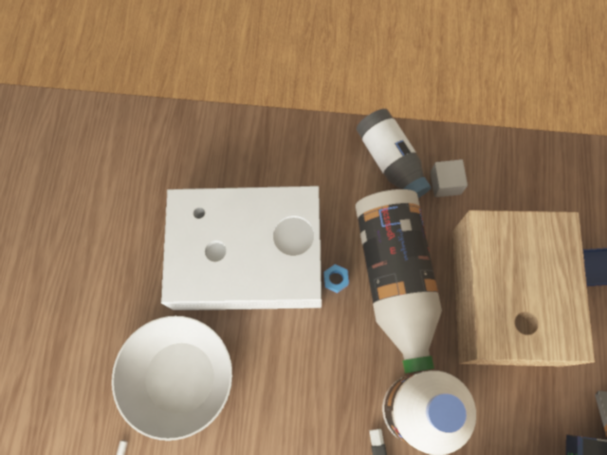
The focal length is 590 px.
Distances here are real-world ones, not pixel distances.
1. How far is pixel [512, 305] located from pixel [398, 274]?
11.2 cm
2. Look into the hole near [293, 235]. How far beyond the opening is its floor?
0.4 cm
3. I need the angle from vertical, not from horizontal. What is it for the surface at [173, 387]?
90 deg
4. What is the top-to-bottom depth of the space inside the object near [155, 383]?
3.5 cm
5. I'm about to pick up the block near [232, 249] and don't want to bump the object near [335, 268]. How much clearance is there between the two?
0.4 cm
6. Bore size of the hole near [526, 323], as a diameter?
2.3 cm
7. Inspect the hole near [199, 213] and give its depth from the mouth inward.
1.9 cm
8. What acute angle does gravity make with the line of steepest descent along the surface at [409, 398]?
35 deg
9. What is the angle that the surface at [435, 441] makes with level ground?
55 deg
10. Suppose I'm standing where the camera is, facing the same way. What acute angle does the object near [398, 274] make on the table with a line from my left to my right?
82 deg
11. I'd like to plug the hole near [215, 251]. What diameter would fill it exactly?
2.3 cm
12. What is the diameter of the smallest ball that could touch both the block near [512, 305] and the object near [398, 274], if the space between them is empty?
2.4 cm
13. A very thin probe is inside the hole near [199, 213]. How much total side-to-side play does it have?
1.3 cm
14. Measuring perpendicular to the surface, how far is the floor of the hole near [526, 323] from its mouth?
2.5 cm
